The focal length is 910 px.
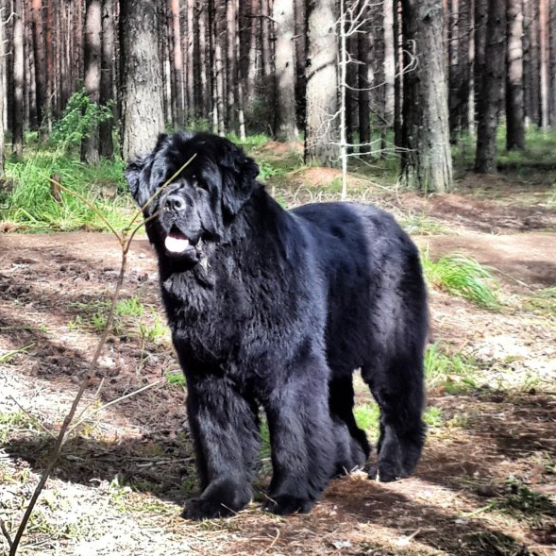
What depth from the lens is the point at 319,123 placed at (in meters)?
14.5

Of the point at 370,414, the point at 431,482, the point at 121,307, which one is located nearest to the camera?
the point at 431,482

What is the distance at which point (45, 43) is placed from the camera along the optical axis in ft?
92.5

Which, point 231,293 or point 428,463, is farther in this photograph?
point 428,463

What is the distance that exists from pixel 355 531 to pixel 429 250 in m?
5.65

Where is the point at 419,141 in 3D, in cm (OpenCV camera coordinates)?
(212, -205, 1362)

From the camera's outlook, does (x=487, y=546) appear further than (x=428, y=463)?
No

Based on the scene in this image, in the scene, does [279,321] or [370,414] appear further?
[370,414]

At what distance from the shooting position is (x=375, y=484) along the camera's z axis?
16.2 feet

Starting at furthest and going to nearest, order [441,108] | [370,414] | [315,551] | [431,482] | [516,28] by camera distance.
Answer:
1. [516,28]
2. [441,108]
3. [370,414]
4. [431,482]
5. [315,551]

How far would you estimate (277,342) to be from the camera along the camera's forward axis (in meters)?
4.31

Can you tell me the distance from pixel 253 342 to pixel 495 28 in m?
15.8

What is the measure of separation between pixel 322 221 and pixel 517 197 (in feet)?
35.4

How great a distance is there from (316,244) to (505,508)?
1.64m

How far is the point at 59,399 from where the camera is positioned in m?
5.77

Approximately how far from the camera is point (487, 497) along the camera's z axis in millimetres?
4659

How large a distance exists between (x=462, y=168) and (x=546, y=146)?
6682mm

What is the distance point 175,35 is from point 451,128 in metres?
10.8

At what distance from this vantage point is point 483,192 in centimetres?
1566

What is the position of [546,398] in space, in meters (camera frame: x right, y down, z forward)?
(1.92, 0.86, 6.51)

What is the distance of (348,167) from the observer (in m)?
17.3

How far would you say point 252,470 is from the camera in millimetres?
4534

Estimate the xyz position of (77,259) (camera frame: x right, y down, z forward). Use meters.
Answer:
(-1.86, -0.18, 8.38)
